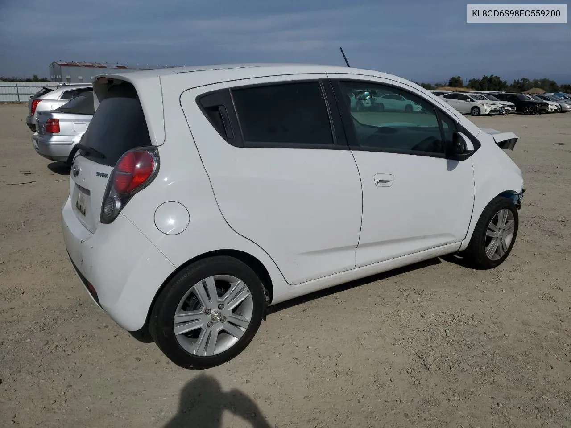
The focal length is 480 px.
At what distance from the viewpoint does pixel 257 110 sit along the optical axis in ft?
10.2

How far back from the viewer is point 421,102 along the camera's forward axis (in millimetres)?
3975

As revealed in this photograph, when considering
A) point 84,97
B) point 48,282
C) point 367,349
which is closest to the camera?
point 367,349

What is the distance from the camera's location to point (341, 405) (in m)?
2.76

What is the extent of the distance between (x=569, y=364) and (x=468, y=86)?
220ft

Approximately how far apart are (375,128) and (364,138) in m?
0.26

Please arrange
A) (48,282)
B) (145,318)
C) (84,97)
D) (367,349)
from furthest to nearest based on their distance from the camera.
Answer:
(84,97) → (48,282) → (367,349) → (145,318)

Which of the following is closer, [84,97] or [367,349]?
[367,349]

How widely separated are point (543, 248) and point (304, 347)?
324 cm

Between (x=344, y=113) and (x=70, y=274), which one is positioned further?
(x=70, y=274)

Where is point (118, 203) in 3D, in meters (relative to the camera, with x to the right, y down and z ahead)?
(-0.94, -0.06, 2.73)

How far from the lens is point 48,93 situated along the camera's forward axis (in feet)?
34.7

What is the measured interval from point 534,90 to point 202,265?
70.1m

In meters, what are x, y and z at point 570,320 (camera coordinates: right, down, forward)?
(2.18, 0.82, 3.69)

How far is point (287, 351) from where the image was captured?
10.8 feet

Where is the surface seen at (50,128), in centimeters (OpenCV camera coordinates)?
(-421, -153, 865)

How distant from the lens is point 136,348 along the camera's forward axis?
3.31 m

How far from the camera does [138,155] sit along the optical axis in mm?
2742

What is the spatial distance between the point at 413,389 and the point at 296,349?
82 centimetres

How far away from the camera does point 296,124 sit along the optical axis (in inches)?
128

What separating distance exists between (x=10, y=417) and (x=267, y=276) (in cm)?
166

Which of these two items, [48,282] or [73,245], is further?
[48,282]

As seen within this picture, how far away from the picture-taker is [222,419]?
2641mm
